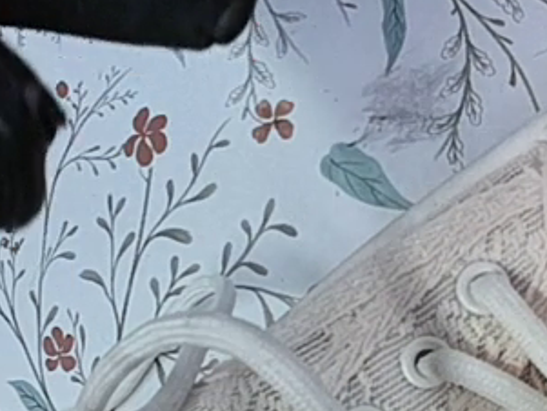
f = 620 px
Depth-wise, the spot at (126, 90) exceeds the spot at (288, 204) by 0.037 metres.
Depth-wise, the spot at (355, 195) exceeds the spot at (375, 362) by 0.065 metres.
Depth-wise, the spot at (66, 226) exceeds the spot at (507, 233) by 0.110 metres.
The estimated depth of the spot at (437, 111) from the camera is 0.160 metres.
